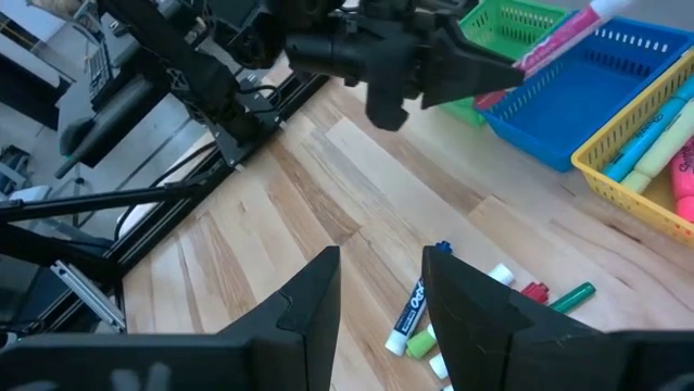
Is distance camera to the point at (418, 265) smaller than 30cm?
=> nope
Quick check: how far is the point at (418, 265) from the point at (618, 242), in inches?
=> 7.0in
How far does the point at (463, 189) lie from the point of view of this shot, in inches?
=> 15.6in
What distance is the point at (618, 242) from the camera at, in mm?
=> 300mm
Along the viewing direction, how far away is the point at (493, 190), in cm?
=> 37.8cm
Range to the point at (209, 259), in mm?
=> 553mm
